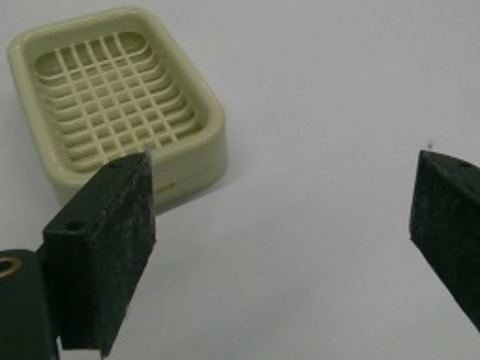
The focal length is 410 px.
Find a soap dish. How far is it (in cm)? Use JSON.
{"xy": [119, 100], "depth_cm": 21.6}
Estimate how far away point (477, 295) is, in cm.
7.9
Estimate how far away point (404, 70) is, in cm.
27.2
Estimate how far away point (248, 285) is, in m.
0.174
